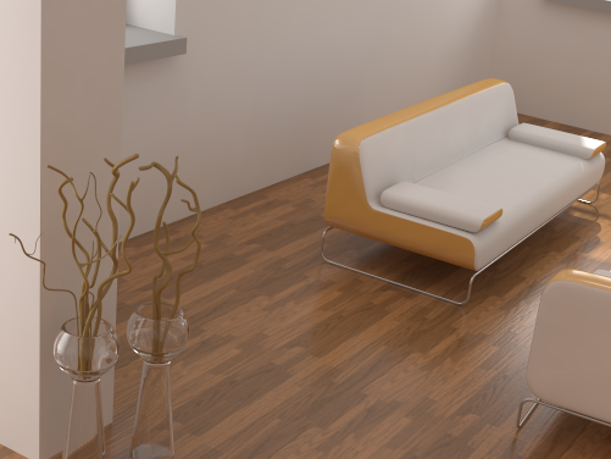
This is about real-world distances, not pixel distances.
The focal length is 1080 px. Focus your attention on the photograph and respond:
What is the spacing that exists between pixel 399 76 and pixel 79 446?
4611mm

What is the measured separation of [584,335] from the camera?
12.4 ft

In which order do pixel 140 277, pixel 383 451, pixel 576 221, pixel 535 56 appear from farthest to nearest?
1. pixel 535 56
2. pixel 576 221
3. pixel 140 277
4. pixel 383 451

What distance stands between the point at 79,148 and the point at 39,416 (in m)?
0.89

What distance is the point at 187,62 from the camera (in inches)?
215

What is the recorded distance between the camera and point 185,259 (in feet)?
17.3

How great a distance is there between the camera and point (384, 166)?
17.5 feet

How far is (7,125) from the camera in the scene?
3.23 m

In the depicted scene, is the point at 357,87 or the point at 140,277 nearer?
the point at 140,277

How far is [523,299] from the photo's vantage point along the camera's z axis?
5.20m

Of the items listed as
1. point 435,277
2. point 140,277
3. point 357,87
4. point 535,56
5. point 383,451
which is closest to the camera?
point 383,451

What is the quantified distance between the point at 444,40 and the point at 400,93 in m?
0.66

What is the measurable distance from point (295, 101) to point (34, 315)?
3.30 metres

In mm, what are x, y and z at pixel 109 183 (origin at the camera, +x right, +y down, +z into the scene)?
(-628, -146, 3476)

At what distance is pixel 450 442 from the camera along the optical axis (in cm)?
392

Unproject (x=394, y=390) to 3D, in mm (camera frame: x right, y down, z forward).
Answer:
(351, 633, 4251)

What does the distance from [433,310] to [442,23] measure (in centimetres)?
339

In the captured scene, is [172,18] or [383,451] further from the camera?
[172,18]

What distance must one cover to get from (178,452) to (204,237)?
200 centimetres

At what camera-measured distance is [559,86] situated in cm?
846

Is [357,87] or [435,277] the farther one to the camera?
[357,87]

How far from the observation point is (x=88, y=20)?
3.20 metres

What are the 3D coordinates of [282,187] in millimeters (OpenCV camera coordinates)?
(-137, -249, 6420)
